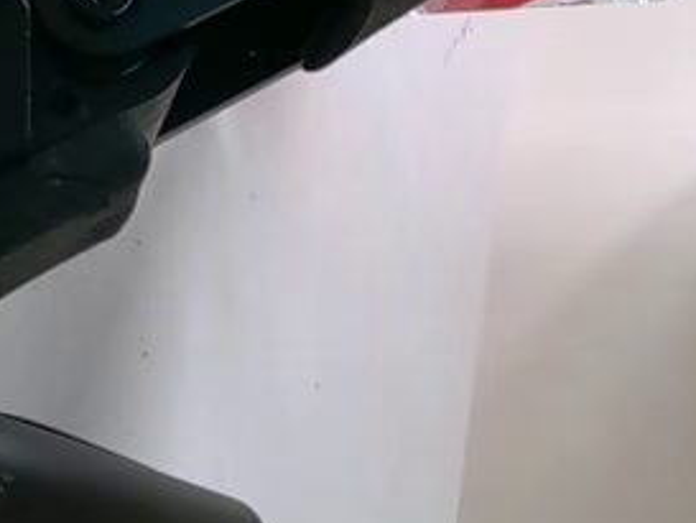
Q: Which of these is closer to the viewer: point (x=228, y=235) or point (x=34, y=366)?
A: Point (x=34, y=366).
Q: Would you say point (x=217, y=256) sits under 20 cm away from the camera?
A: No.
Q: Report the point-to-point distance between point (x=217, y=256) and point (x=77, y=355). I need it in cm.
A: 8.1 cm.
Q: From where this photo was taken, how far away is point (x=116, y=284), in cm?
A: 24.7 cm.
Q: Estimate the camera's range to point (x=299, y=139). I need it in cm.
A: 36.7 cm.
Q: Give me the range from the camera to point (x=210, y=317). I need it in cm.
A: 30.1 cm.
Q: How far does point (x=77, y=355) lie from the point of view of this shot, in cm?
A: 23.2 cm.
